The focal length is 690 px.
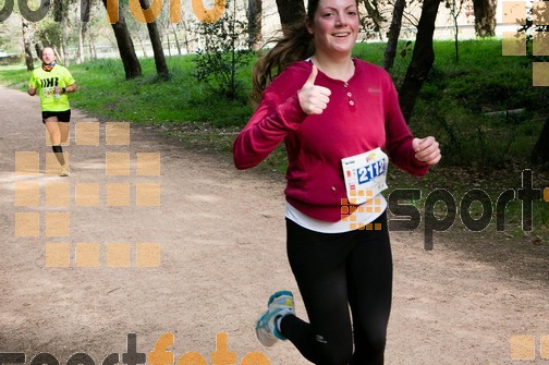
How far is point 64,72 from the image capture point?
11.4 m

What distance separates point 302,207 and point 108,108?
18.4 metres

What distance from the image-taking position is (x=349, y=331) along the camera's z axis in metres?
3.37

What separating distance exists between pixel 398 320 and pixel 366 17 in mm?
8754

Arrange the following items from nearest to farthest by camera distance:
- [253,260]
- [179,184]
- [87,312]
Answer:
[87,312] < [253,260] < [179,184]

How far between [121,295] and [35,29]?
178 feet

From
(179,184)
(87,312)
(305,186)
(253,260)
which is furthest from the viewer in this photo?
(179,184)

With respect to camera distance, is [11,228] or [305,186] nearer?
[305,186]

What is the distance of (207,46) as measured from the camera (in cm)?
1869

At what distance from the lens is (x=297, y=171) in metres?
3.32

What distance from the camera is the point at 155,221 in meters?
8.63

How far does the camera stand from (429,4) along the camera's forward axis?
11512 millimetres

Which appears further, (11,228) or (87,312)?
(11,228)

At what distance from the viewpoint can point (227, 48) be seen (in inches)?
728

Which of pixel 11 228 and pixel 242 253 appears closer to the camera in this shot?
pixel 242 253

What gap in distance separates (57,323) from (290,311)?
2630mm

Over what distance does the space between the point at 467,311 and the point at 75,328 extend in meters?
3.22

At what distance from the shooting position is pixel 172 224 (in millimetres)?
8481

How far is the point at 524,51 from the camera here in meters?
19.2

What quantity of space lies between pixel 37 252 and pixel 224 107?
1101 centimetres

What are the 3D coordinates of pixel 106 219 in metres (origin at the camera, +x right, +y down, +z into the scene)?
(-2.12, 0.47, 8.78)

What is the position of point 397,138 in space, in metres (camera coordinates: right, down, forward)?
(0.63, -0.22, 3.57)

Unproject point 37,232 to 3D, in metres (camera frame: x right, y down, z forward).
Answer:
(-2.85, 0.61, 8.37)
